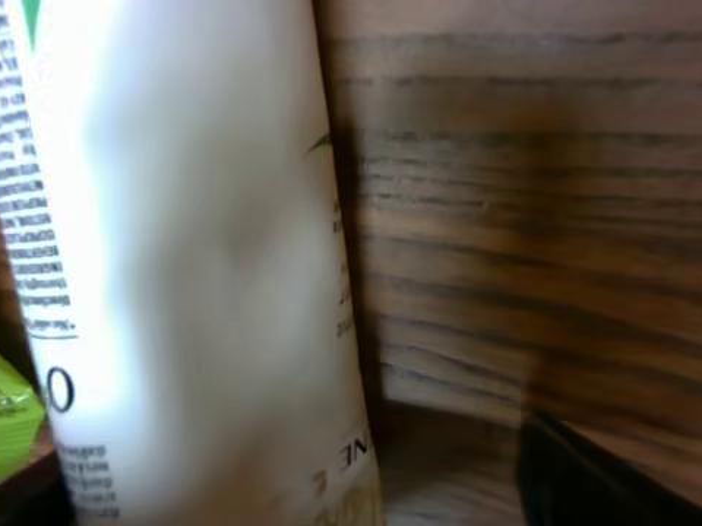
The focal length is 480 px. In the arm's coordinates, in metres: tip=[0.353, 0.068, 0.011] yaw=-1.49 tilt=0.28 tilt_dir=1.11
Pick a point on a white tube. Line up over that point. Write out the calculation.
White tube: at (146, 100)
Where the gripper would land: (328, 434)
Error right in the picture ≈ -0.018 m
Error up in the picture ≈ 0.063 m
Picture right, in the arm's axes = (cos(yaw), sin(yaw)) = (cos(-1.49), sin(-1.49)) = (0.081, -0.997)
Picture up, in the arm's axes = (-sin(yaw), cos(yaw)) = (0.997, 0.081)
Move = error right * picture right + error up * picture up = -0.018 * (0.081, -0.997) + 0.063 * (0.997, 0.081) = (0.061, 0.023) m
New position = tip + move = (0.353, 0.068) + (0.061, 0.023) = (0.414, 0.091) m
Distance to move = sqrt(0.061^2 + 0.023^2) = 0.065 m
Lined up to begin with (within 0.02 m)? 0.065 >= 0.02, so no
